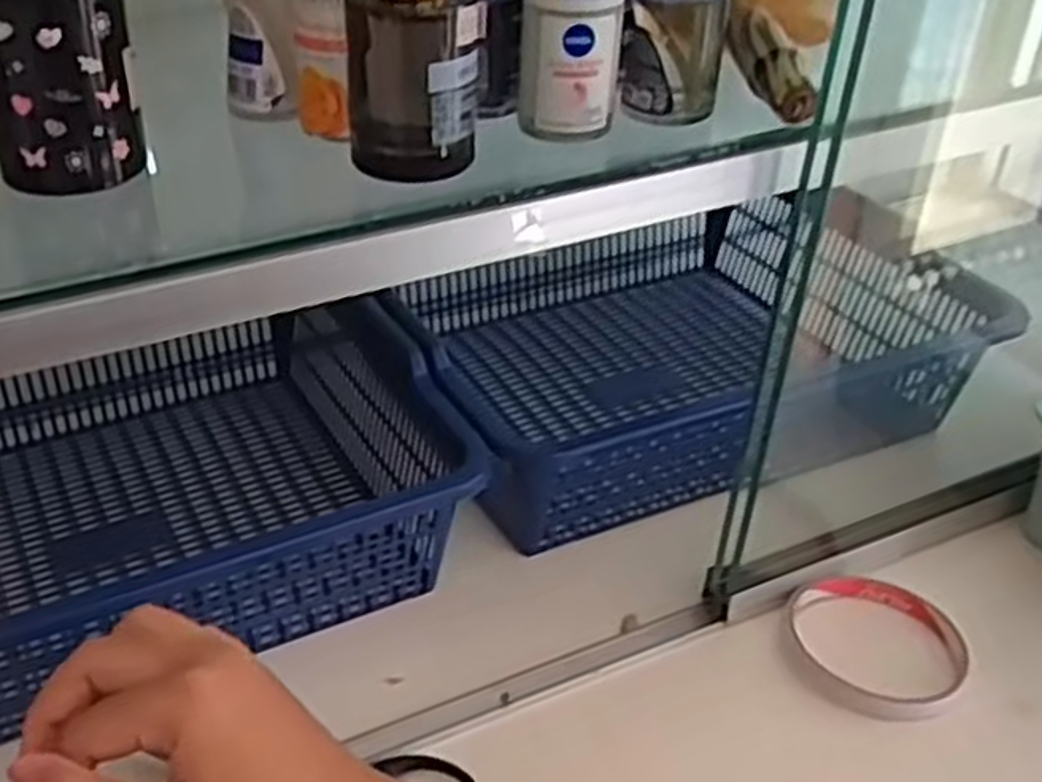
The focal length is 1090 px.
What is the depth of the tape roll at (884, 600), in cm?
53.3
